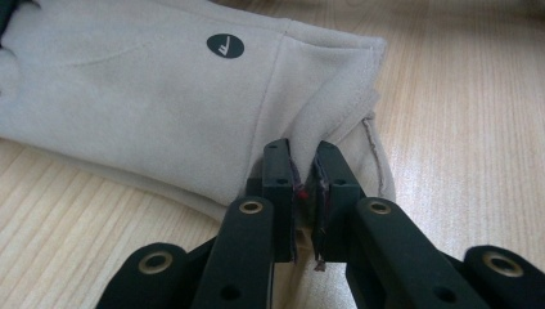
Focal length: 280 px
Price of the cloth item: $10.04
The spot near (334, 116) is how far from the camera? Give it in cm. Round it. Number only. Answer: 11
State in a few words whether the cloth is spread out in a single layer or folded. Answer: Folded in layers
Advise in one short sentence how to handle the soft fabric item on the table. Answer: Pinch a fold of the cloth firmly between the jaws and lift it slowly so it doesn't slip.
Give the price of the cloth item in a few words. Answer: $10.04
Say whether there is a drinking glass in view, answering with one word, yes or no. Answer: No
